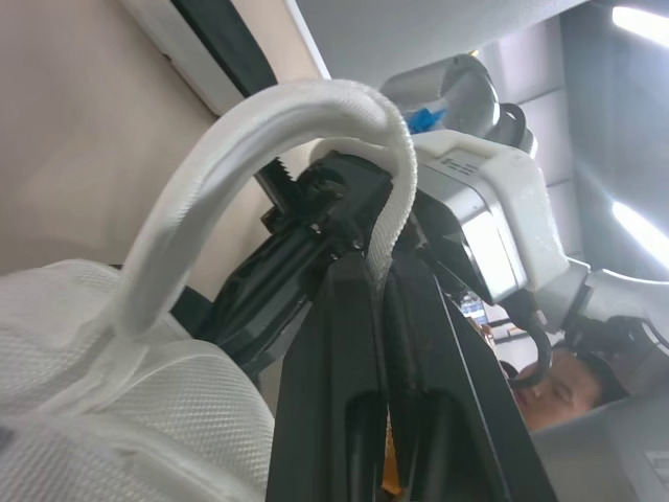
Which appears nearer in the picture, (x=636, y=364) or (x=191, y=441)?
(x=191, y=441)

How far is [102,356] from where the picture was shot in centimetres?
8.6

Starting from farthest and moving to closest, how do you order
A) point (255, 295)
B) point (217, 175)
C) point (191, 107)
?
point (191, 107) > point (255, 295) > point (217, 175)

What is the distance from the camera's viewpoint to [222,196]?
0.07 metres

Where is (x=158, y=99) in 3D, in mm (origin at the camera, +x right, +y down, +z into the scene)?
(-92, -77, 210)

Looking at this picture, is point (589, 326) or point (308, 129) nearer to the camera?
point (308, 129)

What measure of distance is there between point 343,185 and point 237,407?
0.273 feet

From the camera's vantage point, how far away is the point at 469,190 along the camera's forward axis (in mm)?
115

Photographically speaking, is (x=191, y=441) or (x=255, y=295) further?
(x=255, y=295)

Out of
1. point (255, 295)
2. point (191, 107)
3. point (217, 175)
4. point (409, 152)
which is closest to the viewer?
point (217, 175)

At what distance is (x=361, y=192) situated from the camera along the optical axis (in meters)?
0.14

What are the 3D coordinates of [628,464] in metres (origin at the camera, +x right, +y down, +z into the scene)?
(0.184, 0.135, 0.257)

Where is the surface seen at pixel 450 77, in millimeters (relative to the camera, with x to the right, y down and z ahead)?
(58, -88, 209)

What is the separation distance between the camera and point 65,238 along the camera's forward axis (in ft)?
0.43

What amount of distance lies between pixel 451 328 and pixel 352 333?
0.02m

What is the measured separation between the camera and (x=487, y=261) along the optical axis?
0.12 m

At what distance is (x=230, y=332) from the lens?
0.13 metres

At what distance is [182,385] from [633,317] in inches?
12.84

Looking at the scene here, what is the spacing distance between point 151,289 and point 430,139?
0.346ft

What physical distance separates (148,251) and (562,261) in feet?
0.39

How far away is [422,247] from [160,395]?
95 mm

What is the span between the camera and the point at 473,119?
21.2 cm

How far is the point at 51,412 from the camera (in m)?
0.08
